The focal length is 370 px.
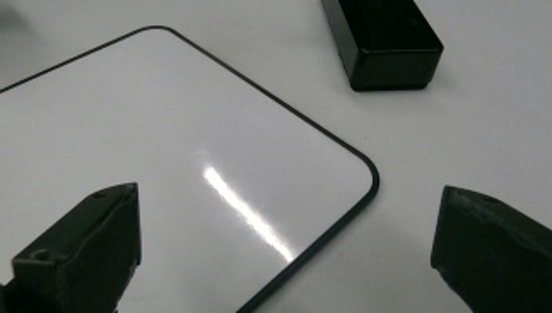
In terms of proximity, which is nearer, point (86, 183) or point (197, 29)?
point (86, 183)

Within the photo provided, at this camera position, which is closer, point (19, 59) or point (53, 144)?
point (53, 144)

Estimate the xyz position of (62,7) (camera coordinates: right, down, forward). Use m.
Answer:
(-0.176, -0.123, 0.298)

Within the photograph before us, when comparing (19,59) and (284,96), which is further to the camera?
(19,59)

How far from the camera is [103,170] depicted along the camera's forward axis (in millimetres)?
182

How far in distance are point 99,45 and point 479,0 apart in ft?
0.962

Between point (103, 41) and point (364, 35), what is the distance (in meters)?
0.182

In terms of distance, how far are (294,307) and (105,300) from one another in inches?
3.44

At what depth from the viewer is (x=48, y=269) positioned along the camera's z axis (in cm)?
5.7

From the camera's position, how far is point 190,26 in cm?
27.9

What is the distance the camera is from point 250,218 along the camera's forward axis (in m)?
0.165

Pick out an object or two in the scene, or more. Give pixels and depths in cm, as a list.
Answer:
- board [144, 156]: 18.8 cm

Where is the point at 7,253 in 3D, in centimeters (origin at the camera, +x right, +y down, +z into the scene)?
(-11.6, 4.2, 15.0)

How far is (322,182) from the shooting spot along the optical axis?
0.590 feet

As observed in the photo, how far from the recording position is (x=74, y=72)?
0.771 ft

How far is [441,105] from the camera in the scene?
0.739 ft

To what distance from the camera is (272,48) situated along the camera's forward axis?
26.0cm

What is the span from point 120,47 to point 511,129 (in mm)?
249
